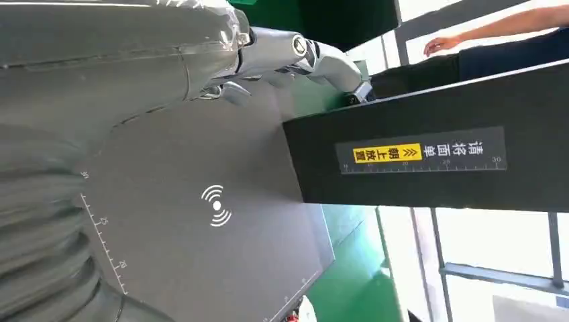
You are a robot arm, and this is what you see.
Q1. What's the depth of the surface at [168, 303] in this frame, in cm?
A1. Approximately 22.5 cm.

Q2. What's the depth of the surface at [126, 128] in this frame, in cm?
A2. Approximately 22.2 cm.

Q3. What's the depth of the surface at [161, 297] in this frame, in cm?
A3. Approximately 22.3 cm.

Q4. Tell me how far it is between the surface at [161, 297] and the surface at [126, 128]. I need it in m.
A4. approx 0.133 m

